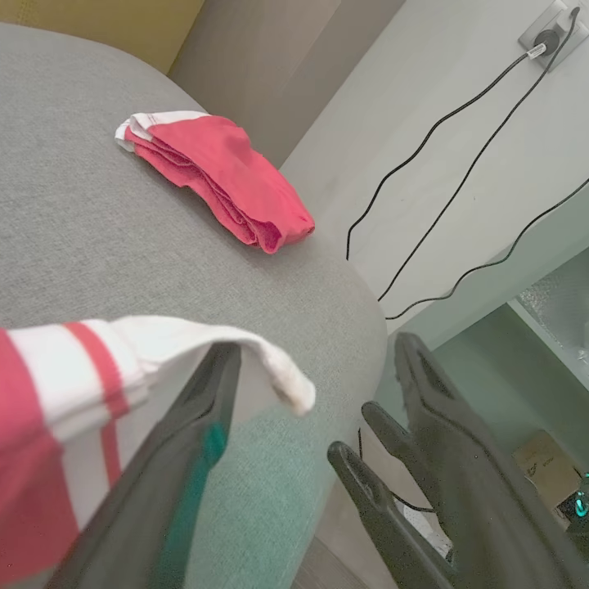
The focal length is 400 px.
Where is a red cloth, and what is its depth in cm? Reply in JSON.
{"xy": [200, 154], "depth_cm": 32.9}
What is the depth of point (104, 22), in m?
0.528
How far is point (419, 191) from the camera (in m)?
0.898
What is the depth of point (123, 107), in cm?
37.5
